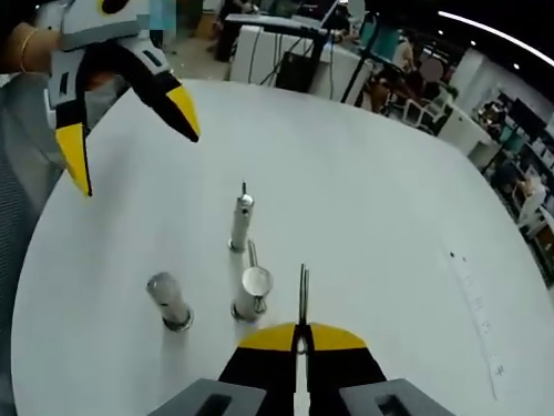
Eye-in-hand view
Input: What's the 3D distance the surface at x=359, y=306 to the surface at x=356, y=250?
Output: 7.0 centimeters.
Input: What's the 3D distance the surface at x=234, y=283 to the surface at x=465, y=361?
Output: 30.5 centimeters.
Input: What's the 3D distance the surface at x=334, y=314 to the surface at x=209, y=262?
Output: 12.5 centimeters.
